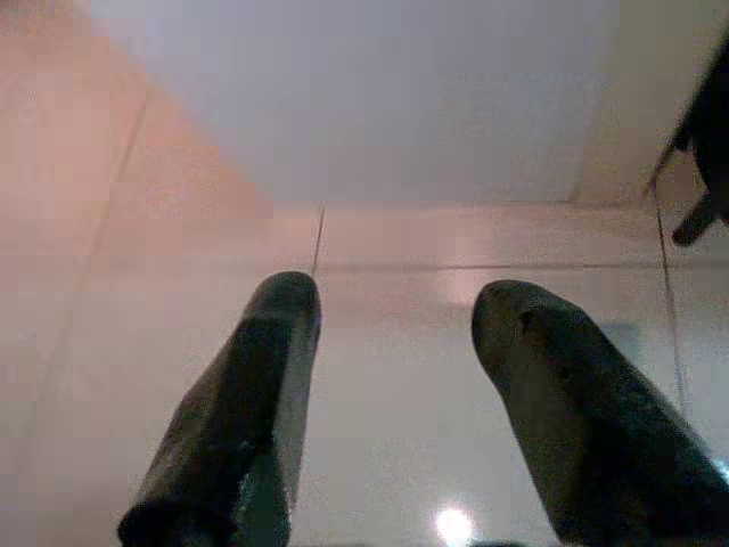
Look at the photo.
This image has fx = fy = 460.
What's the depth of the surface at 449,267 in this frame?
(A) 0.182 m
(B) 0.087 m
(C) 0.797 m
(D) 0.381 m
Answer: C
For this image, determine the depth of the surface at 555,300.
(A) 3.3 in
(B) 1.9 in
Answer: A
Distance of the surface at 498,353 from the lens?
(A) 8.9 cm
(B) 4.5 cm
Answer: A
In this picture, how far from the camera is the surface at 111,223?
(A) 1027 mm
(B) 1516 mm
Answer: A
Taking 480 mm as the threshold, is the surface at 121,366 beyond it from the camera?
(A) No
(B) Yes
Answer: B
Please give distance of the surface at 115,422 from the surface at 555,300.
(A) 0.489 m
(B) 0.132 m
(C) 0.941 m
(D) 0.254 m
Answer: C
